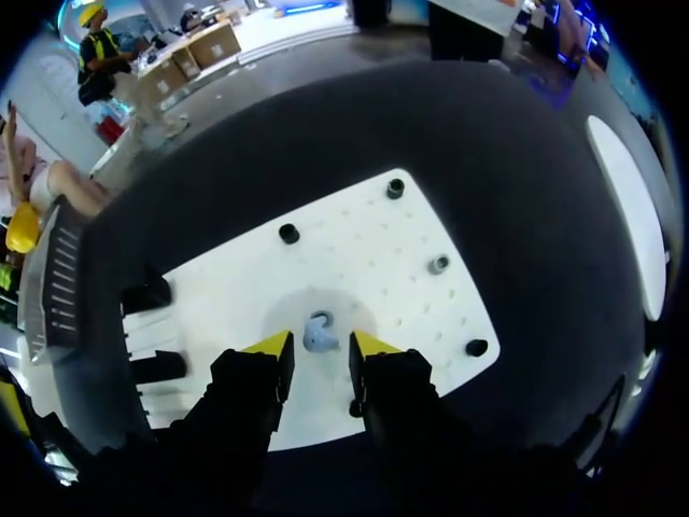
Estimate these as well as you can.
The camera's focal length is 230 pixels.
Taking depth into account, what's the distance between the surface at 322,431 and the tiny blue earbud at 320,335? 7.2 cm
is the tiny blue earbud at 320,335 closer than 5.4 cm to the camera no
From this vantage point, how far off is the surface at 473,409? 10.3 cm
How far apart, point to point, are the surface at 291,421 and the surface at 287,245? 12.0 cm
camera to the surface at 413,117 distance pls 18.7 cm
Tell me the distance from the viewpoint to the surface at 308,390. 12.0 cm
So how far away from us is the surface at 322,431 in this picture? 11.0 cm
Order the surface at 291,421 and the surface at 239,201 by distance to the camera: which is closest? the surface at 291,421
